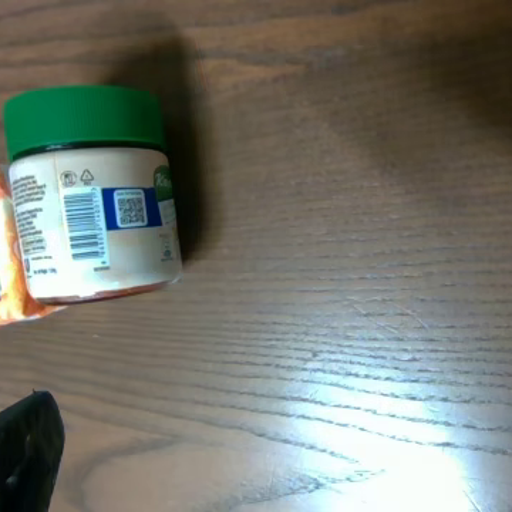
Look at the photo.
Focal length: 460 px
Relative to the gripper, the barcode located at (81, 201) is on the left.
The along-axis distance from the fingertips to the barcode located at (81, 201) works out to 0.097 m.
